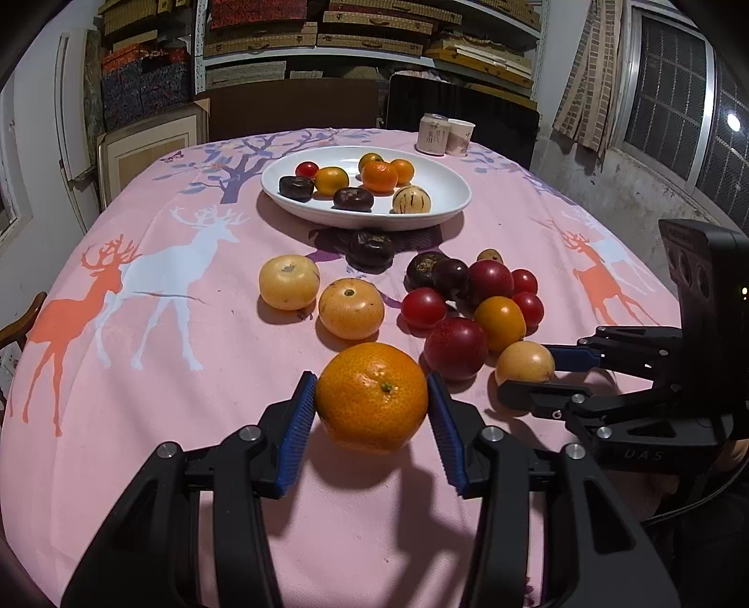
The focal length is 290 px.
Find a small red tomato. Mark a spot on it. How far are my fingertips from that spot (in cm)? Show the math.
Where the fingertips would meet: pixel (369, 383), depth: about 13.1 cm
Small red tomato: pixel (422, 309), depth: about 18.9 cm
Forward = object depth - fingertip depth = 18.9 - 13.1 = 5.8 cm
Right of the fingertips: about 3.5 cm
Down from the fingertips: about -3.4 cm
Total distance = sqrt(forward^2 + right^2 + down^2) = sqrt(5.8^2 + 3.5^2 + (-3.4)^2) = 7.6 cm
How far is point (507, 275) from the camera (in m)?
0.201
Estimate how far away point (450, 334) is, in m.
0.159
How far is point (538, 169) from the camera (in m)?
1.504
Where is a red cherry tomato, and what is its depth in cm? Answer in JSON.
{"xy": [308, 170], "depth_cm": 33.4}
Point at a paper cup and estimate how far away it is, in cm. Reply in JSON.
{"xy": [461, 129], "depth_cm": 52.5}
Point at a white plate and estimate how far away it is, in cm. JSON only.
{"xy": [448, 191], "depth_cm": 35.1}
